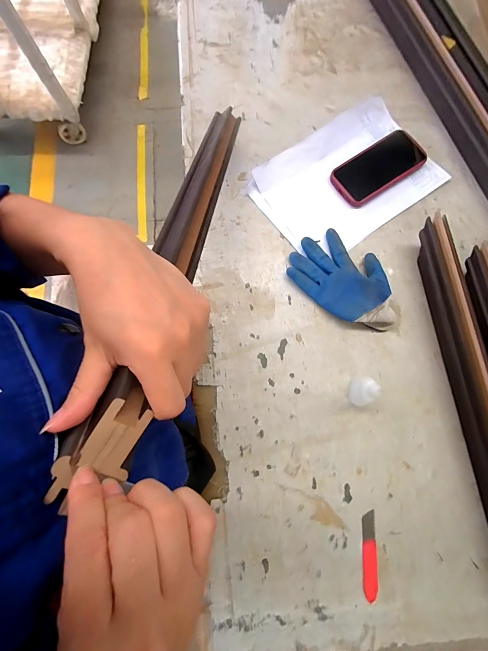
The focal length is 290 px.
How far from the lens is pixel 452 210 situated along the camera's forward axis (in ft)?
1.69

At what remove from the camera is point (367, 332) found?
463 millimetres

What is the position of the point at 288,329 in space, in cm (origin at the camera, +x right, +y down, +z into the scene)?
(7.1, 0.7, 46.5)

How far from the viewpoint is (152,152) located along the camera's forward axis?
192.6cm

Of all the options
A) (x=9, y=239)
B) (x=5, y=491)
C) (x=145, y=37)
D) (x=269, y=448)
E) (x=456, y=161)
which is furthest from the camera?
(x=145, y=37)

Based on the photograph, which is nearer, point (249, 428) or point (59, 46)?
point (249, 428)

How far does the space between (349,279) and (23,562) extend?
458 millimetres

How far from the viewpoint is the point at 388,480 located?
1.367 ft

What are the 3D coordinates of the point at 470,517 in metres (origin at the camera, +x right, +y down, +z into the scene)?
(0.321, 0.272, 0.411)

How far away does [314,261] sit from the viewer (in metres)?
0.48

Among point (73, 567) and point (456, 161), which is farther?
point (456, 161)

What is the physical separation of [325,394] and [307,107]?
0.52 m

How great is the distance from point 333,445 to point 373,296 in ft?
0.75

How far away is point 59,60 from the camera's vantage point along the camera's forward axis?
172.5 centimetres

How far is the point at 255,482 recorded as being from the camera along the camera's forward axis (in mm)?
417

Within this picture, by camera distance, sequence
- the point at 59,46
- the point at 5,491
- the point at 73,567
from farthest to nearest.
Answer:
the point at 59,46 → the point at 5,491 → the point at 73,567

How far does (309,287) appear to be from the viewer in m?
0.47

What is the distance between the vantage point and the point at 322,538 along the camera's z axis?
40.5 cm

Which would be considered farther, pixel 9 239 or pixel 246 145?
pixel 246 145

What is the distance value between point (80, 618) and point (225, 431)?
31.1 cm

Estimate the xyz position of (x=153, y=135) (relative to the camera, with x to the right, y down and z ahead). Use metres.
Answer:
(-0.605, -1.270, 1.941)

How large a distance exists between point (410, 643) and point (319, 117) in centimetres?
83.3
